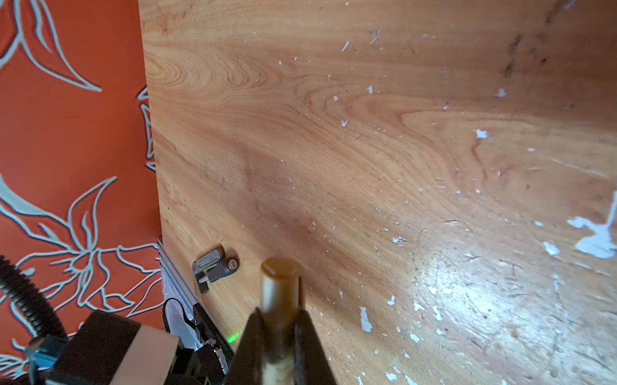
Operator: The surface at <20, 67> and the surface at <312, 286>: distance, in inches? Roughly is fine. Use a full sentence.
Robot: The 3D distance between the surface at <20, 67> and the surface at <312, 286> comes to 21 inches.
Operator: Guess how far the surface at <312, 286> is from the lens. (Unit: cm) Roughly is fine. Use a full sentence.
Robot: From where the picture was taken, the surface at <312, 286> is about 25 centimeters away.
